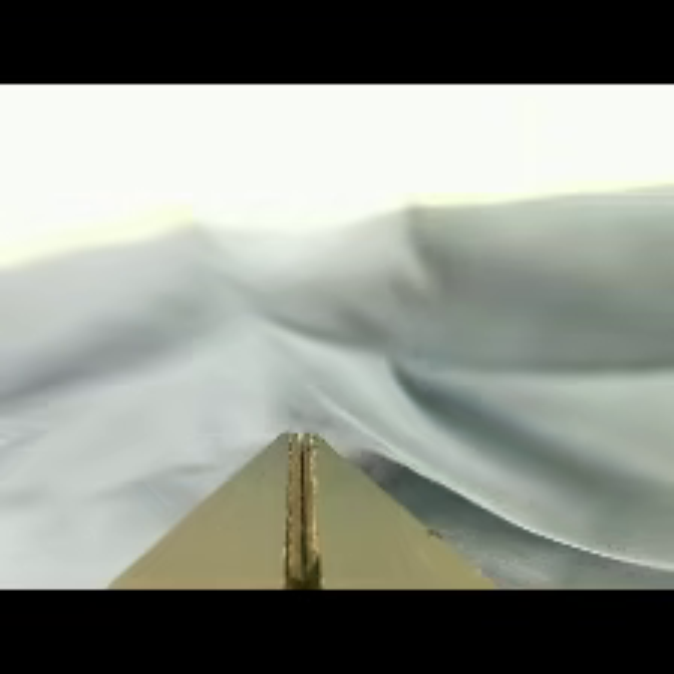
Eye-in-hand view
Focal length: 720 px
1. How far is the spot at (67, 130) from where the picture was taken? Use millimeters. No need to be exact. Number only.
192
